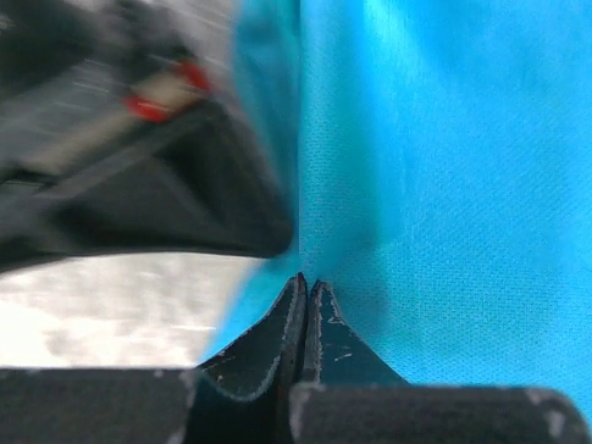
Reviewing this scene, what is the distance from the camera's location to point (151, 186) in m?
0.145

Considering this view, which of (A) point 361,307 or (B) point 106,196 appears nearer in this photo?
(B) point 106,196

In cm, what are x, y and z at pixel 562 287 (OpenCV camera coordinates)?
(9.8, 2.4, 16.8)

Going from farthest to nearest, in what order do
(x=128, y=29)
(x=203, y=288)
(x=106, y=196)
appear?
1. (x=203, y=288)
2. (x=106, y=196)
3. (x=128, y=29)

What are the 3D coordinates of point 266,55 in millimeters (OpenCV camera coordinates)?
(-12, -68, 199)

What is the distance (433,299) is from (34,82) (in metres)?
0.138

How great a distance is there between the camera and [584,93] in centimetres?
17.0

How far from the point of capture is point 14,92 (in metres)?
0.111

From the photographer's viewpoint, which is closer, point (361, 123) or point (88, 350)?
point (361, 123)

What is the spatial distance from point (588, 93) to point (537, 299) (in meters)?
0.079

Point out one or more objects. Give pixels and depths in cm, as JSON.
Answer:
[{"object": "teal soft-cloth t-shirt", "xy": [492, 159], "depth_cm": 17.3}, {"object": "pale grey marbled tabletop", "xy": [66, 298], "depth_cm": 23.6}]

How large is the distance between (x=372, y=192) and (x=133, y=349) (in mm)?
139

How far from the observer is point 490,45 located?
0.174 metres

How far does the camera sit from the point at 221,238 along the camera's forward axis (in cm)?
17.0

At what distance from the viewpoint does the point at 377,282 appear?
0.571ft

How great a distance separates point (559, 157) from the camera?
0.558 feet

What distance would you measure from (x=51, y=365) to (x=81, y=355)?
0.018 metres

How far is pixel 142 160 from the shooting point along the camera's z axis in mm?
135
